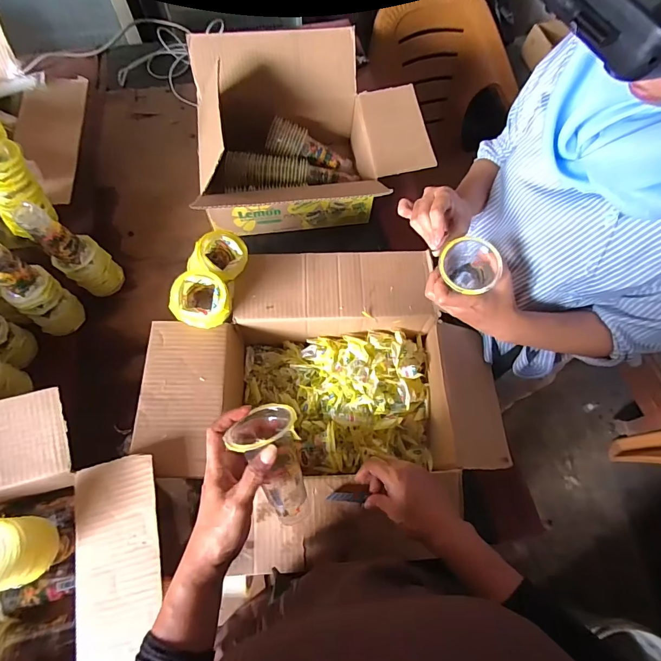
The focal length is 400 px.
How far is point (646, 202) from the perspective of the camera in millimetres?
396

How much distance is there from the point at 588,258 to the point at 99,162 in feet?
3.23

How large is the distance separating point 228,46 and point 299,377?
2.136ft

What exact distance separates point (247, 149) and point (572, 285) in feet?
2.30

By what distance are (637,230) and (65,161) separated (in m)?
0.93

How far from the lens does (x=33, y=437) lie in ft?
1.75

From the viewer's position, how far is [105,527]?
501 mm

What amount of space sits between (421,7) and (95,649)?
160.7 cm

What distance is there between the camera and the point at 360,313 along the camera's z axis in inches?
25.39

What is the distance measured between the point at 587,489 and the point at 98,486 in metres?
1.43

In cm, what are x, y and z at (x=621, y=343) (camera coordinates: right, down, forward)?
(38.0, 1.7, 52.0)

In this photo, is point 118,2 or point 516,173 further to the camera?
point 118,2

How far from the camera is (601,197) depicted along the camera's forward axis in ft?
1.44

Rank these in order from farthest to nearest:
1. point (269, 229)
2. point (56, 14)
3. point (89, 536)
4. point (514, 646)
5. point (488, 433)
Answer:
point (56, 14), point (269, 229), point (488, 433), point (89, 536), point (514, 646)

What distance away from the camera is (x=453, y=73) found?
51.99 inches

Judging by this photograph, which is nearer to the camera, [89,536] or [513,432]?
[89,536]

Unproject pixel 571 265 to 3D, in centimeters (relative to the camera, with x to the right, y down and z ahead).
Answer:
(29.0, -7.8, 47.9)

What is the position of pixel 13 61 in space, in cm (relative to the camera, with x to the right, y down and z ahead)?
(-64.2, -54.4, 80.5)

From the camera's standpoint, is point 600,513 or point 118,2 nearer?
point 118,2

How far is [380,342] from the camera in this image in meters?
0.68

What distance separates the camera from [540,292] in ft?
1.70

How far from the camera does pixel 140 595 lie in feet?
1.54

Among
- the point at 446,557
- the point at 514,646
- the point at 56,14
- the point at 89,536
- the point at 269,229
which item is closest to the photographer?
the point at 514,646
